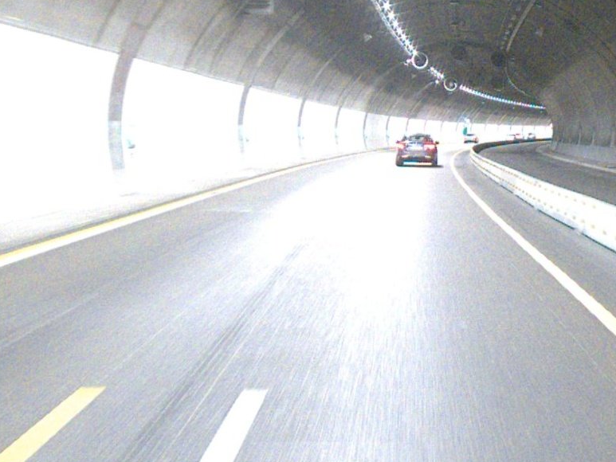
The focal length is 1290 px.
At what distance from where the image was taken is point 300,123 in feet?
229

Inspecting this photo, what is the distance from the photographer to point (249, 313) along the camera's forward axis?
35.7 feet

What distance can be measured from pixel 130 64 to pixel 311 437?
2401cm

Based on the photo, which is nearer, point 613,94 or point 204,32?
point 204,32

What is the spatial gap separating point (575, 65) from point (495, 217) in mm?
52197

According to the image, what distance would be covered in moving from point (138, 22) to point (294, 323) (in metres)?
19.4

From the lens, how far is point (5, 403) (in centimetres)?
744

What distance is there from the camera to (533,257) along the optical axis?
1561 centimetres

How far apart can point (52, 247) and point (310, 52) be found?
143ft

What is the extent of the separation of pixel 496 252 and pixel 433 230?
3725 millimetres

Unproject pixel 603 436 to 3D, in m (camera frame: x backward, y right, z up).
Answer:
(-6.46, 1.49, -0.99)

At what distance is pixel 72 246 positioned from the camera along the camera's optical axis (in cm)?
1721

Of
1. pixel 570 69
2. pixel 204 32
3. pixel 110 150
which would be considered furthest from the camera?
pixel 570 69

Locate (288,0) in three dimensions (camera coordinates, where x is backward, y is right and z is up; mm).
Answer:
(-44099, -698, 7546)

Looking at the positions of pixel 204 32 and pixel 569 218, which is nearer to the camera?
pixel 569 218

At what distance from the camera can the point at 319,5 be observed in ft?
165

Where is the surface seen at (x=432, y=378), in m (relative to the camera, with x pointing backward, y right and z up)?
(-8.06, 0.77, -0.87)

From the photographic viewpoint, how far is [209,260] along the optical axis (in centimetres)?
1531

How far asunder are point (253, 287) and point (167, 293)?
84cm

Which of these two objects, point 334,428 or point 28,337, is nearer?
point 334,428

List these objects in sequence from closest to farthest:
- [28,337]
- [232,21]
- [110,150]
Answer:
[28,337]
[110,150]
[232,21]

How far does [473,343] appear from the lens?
9.30m

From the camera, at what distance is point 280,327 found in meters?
10.1
